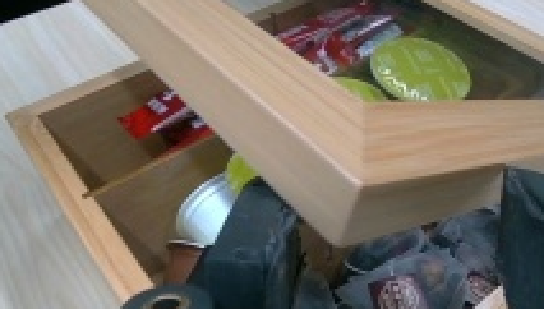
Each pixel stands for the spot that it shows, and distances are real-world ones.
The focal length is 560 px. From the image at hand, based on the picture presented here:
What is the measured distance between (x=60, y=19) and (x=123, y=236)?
0.310 meters

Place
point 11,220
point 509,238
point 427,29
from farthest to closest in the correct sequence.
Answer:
point 11,220 > point 427,29 > point 509,238

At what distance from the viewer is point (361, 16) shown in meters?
0.313

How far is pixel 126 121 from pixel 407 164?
0.685 feet

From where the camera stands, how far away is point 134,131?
268 millimetres

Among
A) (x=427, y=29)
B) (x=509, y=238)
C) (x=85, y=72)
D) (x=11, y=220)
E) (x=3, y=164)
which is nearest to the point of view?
(x=509, y=238)

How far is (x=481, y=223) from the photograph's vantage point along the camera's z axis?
232 mm

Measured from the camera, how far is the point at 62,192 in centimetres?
24.1

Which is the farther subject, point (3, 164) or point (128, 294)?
point (3, 164)

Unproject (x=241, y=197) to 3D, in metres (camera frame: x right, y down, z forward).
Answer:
(-0.005, 0.007, 0.093)

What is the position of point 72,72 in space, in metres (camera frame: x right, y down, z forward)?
(-0.146, -0.061, 0.442)

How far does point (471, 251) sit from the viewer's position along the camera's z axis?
0.233m

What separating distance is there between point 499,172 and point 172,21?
2.95 inches

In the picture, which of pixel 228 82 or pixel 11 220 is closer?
pixel 228 82

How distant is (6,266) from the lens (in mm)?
313

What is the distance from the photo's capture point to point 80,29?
19.29 inches

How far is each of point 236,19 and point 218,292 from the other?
90mm

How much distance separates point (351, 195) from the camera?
0.080 m

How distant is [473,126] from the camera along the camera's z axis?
116 mm

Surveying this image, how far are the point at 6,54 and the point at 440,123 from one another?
0.439 metres

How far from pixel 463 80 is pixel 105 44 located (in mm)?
303

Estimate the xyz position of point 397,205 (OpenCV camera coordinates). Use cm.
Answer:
(2.0, 0.8, 8.7)

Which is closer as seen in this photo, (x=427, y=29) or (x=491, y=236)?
(x=491, y=236)
